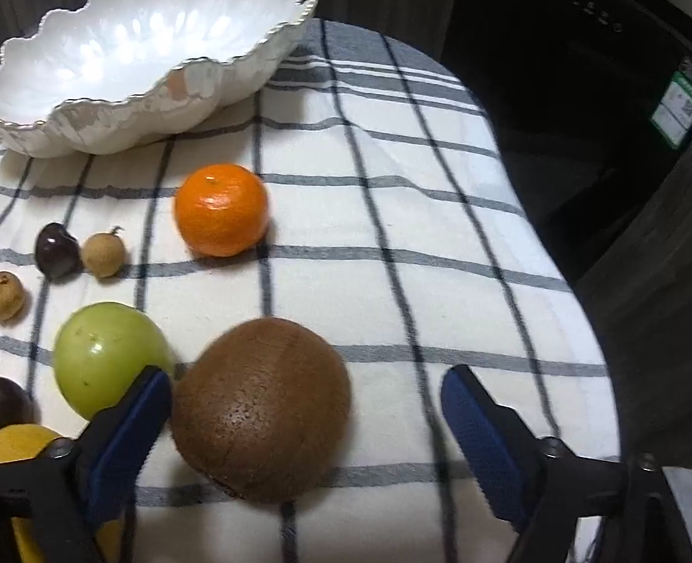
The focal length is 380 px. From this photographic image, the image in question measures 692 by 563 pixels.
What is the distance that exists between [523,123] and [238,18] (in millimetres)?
439

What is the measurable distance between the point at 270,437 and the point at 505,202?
0.669 ft

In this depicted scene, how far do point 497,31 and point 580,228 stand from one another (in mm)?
367

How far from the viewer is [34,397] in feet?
0.41

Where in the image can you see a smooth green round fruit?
[109, 357]

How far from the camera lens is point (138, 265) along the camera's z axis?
173 mm

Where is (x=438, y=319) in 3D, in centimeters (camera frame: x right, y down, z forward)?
(4.4, 1.8, 17.6)

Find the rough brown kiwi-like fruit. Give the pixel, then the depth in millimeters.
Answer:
(261, 406), 100 millimeters

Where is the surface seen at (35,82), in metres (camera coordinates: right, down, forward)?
(-0.276, -0.179, 0.221)

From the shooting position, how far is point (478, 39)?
1.886 feet

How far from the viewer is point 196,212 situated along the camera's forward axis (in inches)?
6.20

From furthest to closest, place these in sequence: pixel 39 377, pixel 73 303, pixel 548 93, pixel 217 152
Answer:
pixel 548 93
pixel 217 152
pixel 73 303
pixel 39 377

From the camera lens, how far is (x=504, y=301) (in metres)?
0.19

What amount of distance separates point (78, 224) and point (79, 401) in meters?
0.13

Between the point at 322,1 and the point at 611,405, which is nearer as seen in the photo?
the point at 611,405

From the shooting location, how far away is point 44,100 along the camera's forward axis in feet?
0.74

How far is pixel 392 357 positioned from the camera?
163mm

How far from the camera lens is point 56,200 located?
0.19 m
